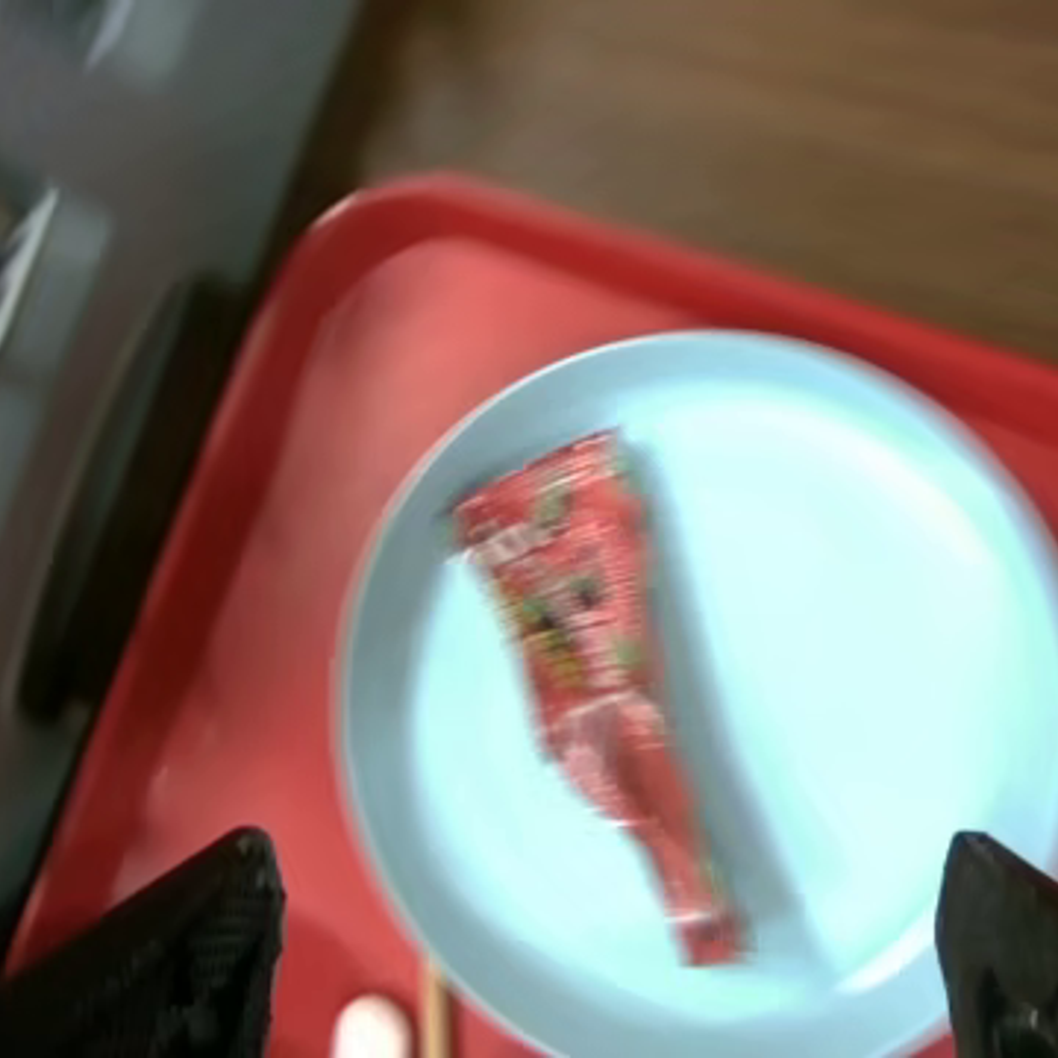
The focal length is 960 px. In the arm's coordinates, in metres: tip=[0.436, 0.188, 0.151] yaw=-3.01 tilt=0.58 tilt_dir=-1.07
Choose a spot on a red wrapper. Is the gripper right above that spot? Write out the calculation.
Red wrapper: pixel (548, 527)
Going straight down, the gripper lands at: (746, 727)
Gap right in the image ≈ -0.053 m
Gap up in the image ≈ 0.052 m
Image right, in the arm's axes = (cos(yaw), sin(yaw)) = (cos(-3.01), sin(-3.01)) = (-0.991, -0.131)
Image up, in the arm's axes = (-sin(yaw), cos(yaw)) = (0.131, -0.991)
Move = gap right * image right + gap up * image up = -0.053 * (-0.991, -0.131) + 0.052 * (0.131, -0.991) = (0.059, -0.045) m
Goal = tip + move = (0.436, 0.188) + (0.059, -0.045) = (0.495, 0.143) m
Length of the move = sqrt(0.059^2 + (-0.045)^2) = 0.074 m
Lined up (within 0.02 m)? 0.074 >= 0.02, so no
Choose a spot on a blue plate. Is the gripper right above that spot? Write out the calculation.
Blue plate: pixel (868, 612)
Going straight down, the gripper lands at: (746, 727)
Gap right in the image ≈ 0.030 m
Gap up in the image ≈ 0.029 m
Image right, in the arm's axes = (cos(yaw), sin(yaw)) = (cos(-3.01), sin(-3.01)) = (-0.991, -0.131)
Image up, in the arm's axes = (-sin(yaw), cos(yaw)) = (0.131, -0.991)
Move = gap right * image right + gap up * image up = 0.030 * (-0.991, -0.131) + 0.029 * (0.131, -0.991) = (-0.026, -0.033) m
Goal = tip + move = (0.436, 0.188) + (-0.026, -0.033) = (0.410, 0.155) m
Length of the move = sqrt((-0.026)^2 + (-0.033)^2) = 0.042 m
Lined up (within 0.02 m)? 0.042 >= 0.02, so no
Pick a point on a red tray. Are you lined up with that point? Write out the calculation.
Red tray: pixel (451, 283)
Going straight down, the gripper lands at: (746, 727)
Gap right in the image ≈ -0.086 m
Gap up in the image ≈ 0.126 m
Image right, in the arm's axes = (cos(yaw), sin(yaw)) = (cos(-3.01), sin(-3.01)) = (-0.991, -0.131)
Image up, in the arm's axes = (-sin(yaw), cos(yaw)) = (0.131, -0.991)
Move = gap right * image right + gap up * image up = -0.086 * (-0.991, -0.131) + 0.126 * (0.131, -0.991) = (0.102, -0.114) m
Goal = tip + move = (0.436, 0.188) + (0.102, -0.114) = (0.538, 0.074) m
Length of the move = sqrt(0.102^2 + (-0.114)^2) = 0.153 m
Lined up (within 0.02 m)? 0.153 >= 0.02, so no
